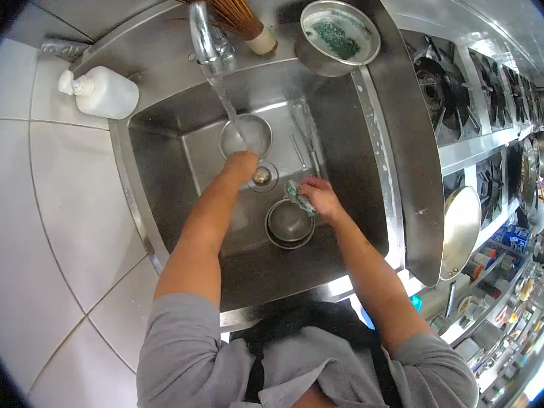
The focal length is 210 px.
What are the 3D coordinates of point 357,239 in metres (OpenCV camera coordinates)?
(0.178, 0.076, 0.409)

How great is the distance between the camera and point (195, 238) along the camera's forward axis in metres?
0.326

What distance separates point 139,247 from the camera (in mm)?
381

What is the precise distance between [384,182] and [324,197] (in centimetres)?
15.1

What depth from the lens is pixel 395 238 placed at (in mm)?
462

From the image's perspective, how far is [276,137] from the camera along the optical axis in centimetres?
75.9

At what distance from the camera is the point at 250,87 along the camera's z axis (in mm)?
719

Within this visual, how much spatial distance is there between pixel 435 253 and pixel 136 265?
62.8 cm

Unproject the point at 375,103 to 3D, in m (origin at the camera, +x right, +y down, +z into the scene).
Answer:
(0.229, -0.224, 0.386)

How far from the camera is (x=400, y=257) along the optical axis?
1.573ft

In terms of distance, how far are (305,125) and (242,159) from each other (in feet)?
1.105

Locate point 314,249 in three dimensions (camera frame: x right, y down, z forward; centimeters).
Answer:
(13.9, 14.8, 66.6)

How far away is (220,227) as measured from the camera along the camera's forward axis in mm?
381

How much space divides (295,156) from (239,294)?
20.35 inches

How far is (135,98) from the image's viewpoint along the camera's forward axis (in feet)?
1.103

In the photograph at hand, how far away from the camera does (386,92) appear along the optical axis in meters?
0.366
